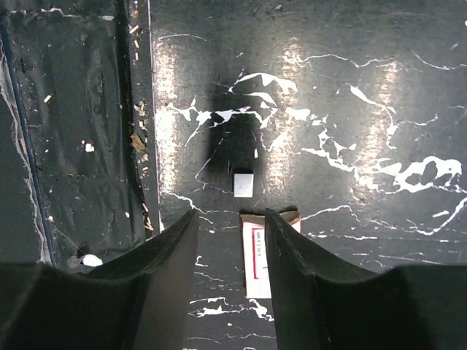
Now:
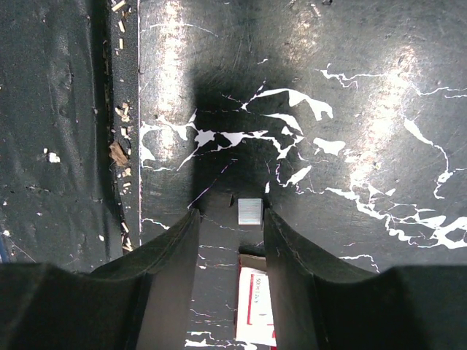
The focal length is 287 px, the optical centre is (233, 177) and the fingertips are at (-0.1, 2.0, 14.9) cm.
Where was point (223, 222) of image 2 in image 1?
[225, 187]
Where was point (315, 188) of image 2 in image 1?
[293, 149]
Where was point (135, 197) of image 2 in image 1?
[152, 179]
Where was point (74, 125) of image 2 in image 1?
[105, 119]
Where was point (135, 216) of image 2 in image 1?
[153, 196]
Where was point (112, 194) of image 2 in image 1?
[134, 177]
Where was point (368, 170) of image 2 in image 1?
[332, 130]
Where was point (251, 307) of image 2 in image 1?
[255, 261]
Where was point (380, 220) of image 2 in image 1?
[350, 172]
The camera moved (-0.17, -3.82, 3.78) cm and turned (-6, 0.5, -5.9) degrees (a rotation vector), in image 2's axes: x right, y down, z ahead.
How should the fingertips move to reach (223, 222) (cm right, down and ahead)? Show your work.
Match in image 1: (225, 187)
Lens distortion: small
Without the rotation = (225, 187) rotated by (6, -0.5, 5.9) degrees = (223, 156)
Parallax in y = 156 - 222 = -66 px
Pixels from centre = 156 - 177 = -21 px
Depth = (focal length * move down - pixels from centre * move ahead) / parallax = (287 * (-3.82) - (-21) * 3.78) / (-66) = (-1096.34 - (-79.38)) / (-66) = -1016.96 / (-66) = 15.4 cm
Right of the camera = (x - centre x) * depth / focal length = (223 - 233) * 15.4 / 287 = -0.5 cm
Down from the camera = (y - centre y) * depth / focal length = (222 - 177) * 15.4 / 287 = 2.4 cm
From the fingertips = (right, down, depth) - fingertips = (-0.5, 2.4, 15.4) - (-0.1, 2.0, 14.9) = (-0.4, 0.4, 0.5) cm
Between the fingers? yes
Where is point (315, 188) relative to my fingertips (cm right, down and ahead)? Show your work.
Match in image 1: (293, 149)
Lens distortion: small
Without the rotation = (293, 149) rotated by (6, -0.5, 5.9) degrees = (295, 125)
Parallax in y = 125 - 188 = -63 px
Pixels from centre = 125 - 177 = -52 px
Depth = (focal length * move down - pixels from centre * move ahead) / parallax = (287 * (-3.82) - (-52) * 3.78) / (-63) = (-1096.34 - (-196.56)) / (-63) = -899.78 / (-63) = 14.3 cm
Right of the camera = (x - centre x) * depth / focal length = (315 - 233) * 14.3 / 287 = 4.1 cm
Down from the camera = (y - centre y) * depth / focal length = (188 - 177) * 14.3 / 287 = 0.5 cm
From the fingertips = (right, down, depth) - fingertips = (4.1, 0.5, 14.3) - (-0.1, 2.0, 14.9) = (4.2, -1.5, -0.6) cm
Between the fingers? maybe
